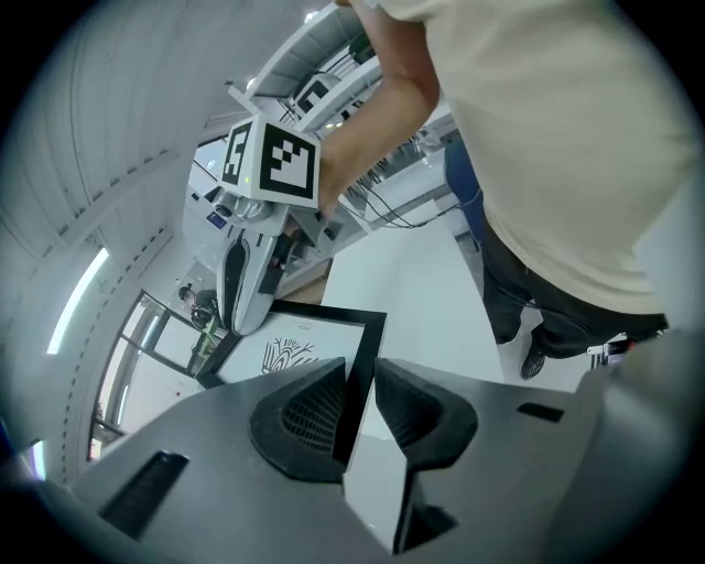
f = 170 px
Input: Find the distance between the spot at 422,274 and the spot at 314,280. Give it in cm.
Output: 223.3cm
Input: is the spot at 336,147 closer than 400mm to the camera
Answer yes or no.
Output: yes
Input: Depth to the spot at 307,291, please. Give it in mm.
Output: 2695mm
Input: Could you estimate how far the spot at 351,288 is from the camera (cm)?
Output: 71.6cm
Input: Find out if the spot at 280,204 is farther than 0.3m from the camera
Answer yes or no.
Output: no
